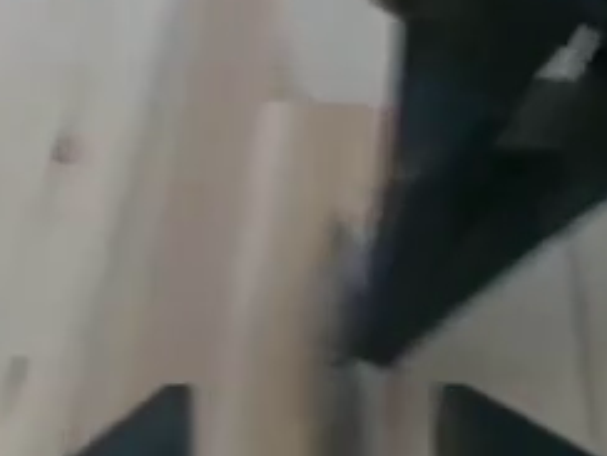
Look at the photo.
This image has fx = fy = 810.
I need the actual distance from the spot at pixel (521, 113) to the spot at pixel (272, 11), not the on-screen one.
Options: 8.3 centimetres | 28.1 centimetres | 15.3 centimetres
15.3 centimetres
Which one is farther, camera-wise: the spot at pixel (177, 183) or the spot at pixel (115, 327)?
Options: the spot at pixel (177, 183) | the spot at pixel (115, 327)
the spot at pixel (177, 183)
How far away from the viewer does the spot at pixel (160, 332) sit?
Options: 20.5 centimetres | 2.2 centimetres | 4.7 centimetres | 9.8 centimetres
20.5 centimetres
